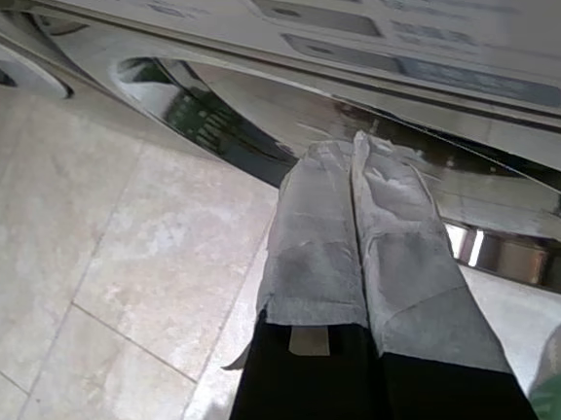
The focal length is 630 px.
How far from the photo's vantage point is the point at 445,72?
13.0cm

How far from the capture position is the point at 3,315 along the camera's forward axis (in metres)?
1.381

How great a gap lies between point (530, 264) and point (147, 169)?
89.3 centimetres

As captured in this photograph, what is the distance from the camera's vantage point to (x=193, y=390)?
3.779ft

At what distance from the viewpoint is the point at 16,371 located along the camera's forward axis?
133.5 cm

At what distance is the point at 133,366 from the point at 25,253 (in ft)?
1.261

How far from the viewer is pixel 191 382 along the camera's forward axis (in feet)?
3.793

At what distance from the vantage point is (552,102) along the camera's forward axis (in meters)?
0.125

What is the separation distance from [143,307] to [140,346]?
0.073m

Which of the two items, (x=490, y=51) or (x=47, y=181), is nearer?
(x=490, y=51)

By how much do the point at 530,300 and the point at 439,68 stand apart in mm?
891

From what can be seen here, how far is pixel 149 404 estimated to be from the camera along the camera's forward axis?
3.888 ft

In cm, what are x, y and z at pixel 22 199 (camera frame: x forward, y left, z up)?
(141.9, 58.0, 2.5)

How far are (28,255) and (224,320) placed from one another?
20.14 inches

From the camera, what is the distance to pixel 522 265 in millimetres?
561

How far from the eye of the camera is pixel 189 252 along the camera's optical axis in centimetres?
121.0

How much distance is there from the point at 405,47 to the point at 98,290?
1.238 meters

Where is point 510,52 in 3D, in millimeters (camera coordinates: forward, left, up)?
(108, -40, 28)

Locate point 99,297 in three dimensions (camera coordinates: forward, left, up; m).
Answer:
(1.279, 0.365, -0.173)
